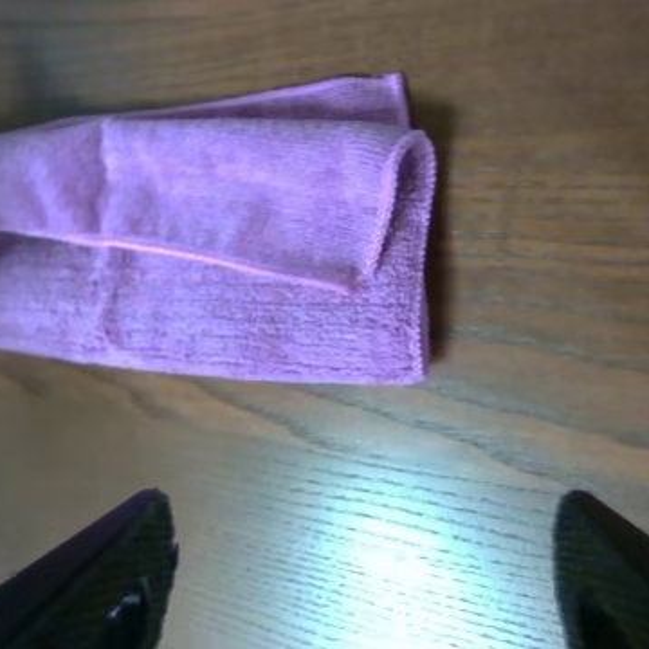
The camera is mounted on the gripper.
the cloth at <188, 240> horizontal side vs hand = left
the cloth at <188, 240> ahead of fingertips along the gripper's axis = 7 in
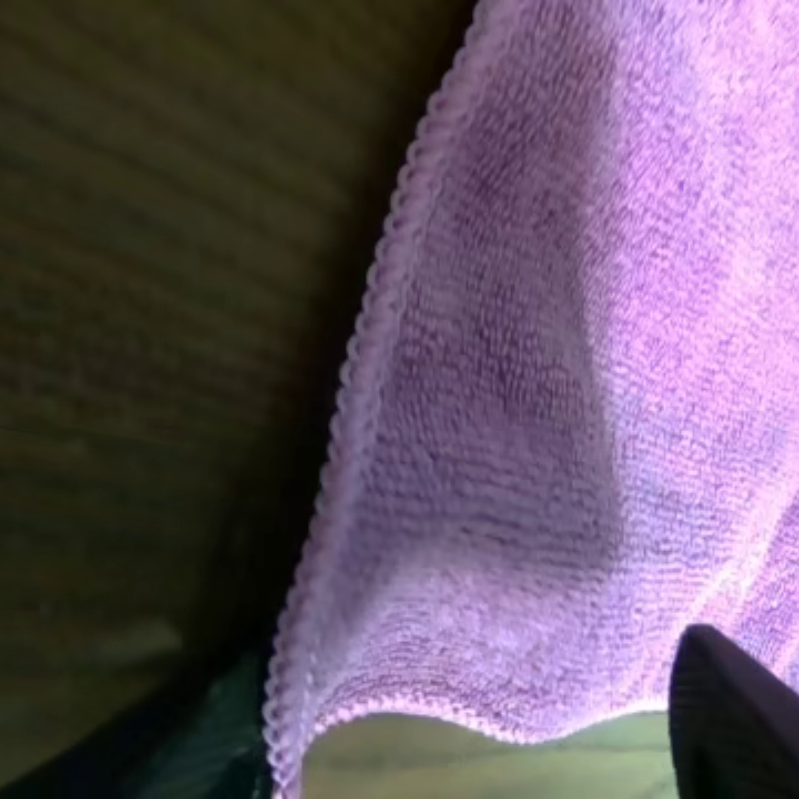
the cloth at <760, 203> horizontal side vs hand = right
